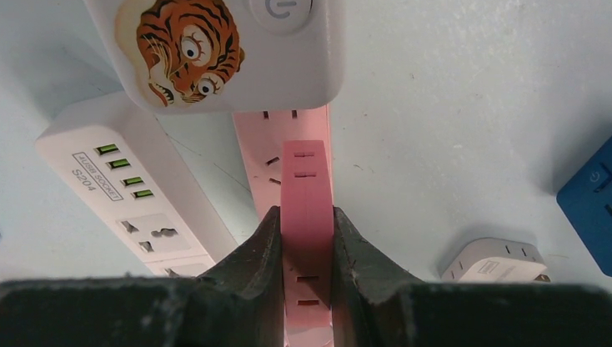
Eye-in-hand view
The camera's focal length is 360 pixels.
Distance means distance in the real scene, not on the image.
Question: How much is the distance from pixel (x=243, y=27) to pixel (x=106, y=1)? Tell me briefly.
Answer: The 3D distance between pixel (x=243, y=27) and pixel (x=106, y=1) comes to 2.8 cm.

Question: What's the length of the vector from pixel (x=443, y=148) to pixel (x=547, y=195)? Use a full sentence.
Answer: The actual distance between pixel (x=443, y=148) and pixel (x=547, y=195) is close to 8.1 cm.

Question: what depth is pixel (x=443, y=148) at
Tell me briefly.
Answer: The z-distance from the camera to pixel (x=443, y=148) is 20.2 cm.

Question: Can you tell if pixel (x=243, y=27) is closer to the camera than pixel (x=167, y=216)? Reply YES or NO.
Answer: YES.

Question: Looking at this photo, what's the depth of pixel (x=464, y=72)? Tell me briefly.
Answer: Pixel (x=464, y=72) lies at roughly 17.2 cm from the camera.

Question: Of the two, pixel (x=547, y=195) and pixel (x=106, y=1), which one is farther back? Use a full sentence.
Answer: Between pixel (x=547, y=195) and pixel (x=106, y=1), the object deeper in the scene is pixel (x=547, y=195).

